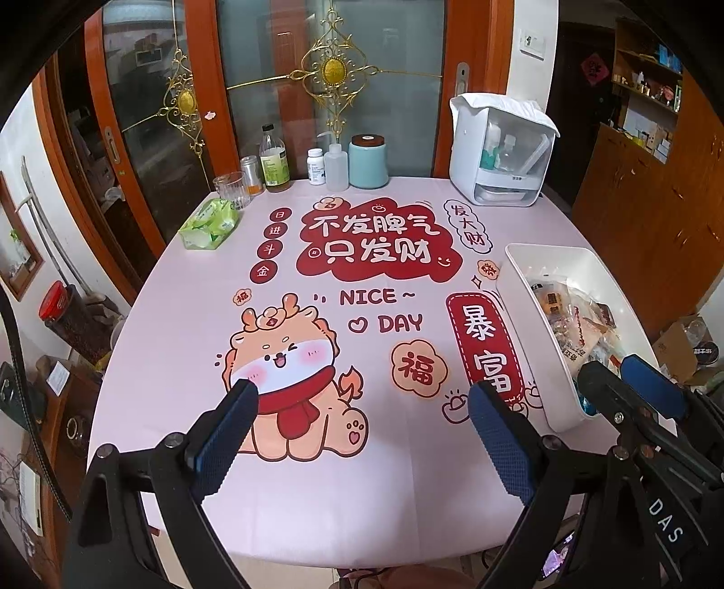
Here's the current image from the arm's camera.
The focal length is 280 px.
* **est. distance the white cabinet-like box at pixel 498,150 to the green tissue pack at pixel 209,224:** 74.2 cm
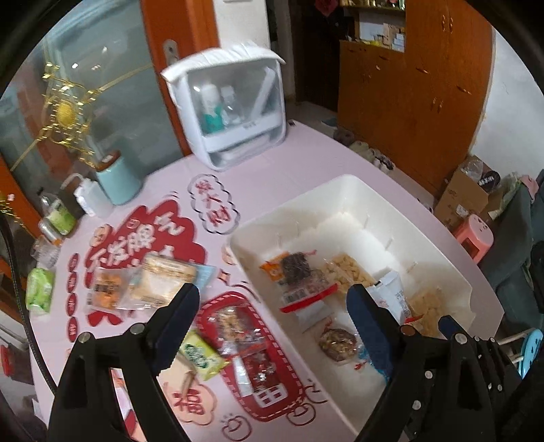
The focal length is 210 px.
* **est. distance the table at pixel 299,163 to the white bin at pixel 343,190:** 20.2 cm
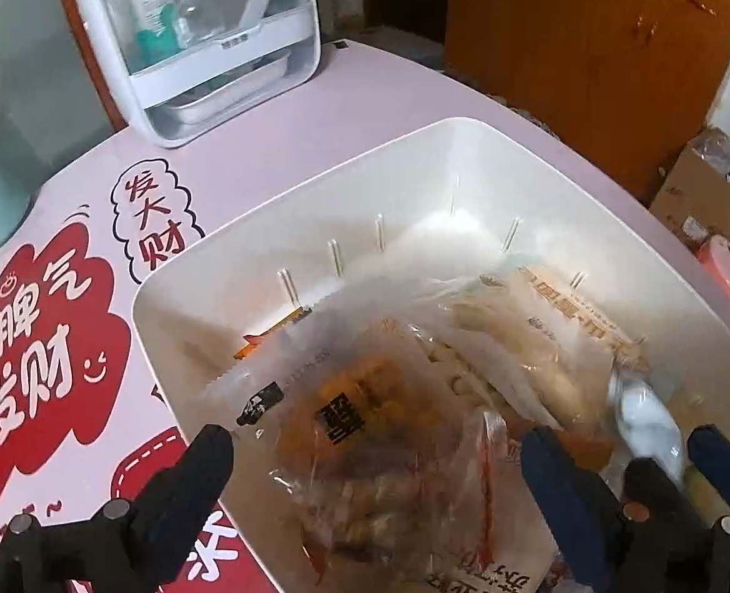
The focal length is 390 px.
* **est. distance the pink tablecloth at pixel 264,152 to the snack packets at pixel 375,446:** 33.3 cm
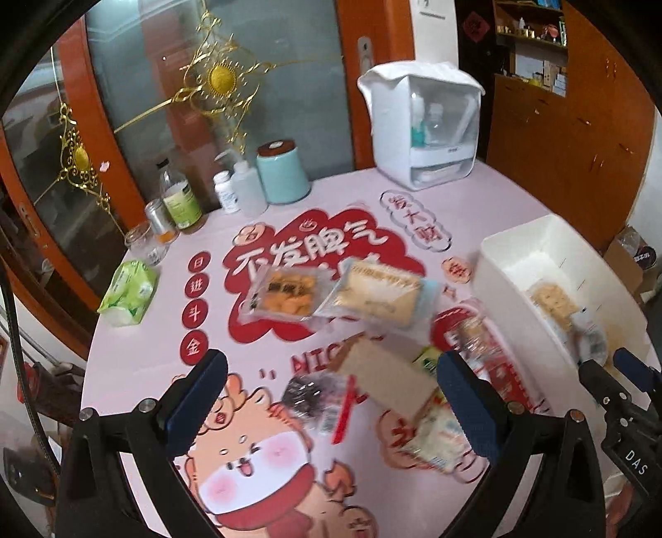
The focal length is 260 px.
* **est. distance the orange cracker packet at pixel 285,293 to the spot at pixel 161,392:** 25.5 cm
